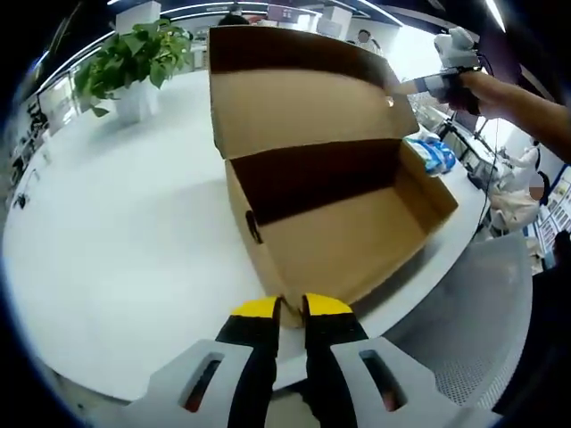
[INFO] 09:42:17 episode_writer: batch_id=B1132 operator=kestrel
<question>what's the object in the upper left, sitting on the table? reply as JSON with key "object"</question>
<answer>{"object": "green leafy plant in a white pot"}</answer>
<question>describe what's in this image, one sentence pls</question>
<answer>A gripper with yellow-tipped fingers is at the near edge of an open cardboard box on a white table, with a potted plant behind it and someone's arm holding a device on the right.</answer>
<question>What's the distance to the spot at pixel column 233, row 275 from the camera position in m? Just the number.</question>
<answer>0.193</answer>
<question>Which is the more distant of the spot at pixel column 262, row 142 and the brown cardboard shoe box at column 348, row 241?</question>
<answer>brown cardboard shoe box at column 348, row 241</answer>
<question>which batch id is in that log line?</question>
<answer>B1132</answer>
